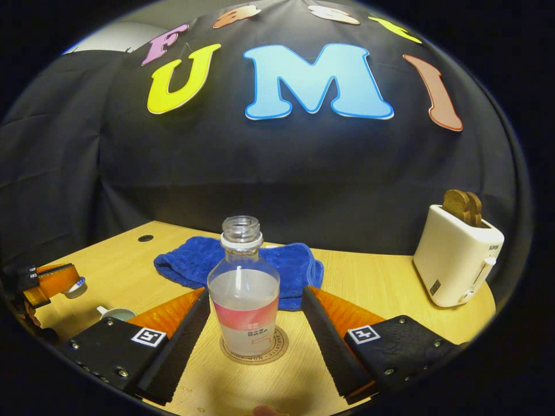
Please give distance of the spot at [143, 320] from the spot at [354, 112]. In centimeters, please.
47
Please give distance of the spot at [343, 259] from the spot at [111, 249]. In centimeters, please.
63
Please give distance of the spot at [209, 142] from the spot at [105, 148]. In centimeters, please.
66
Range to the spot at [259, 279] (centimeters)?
11
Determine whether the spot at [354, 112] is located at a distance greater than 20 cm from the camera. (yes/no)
Yes.
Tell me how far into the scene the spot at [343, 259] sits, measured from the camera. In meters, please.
0.38
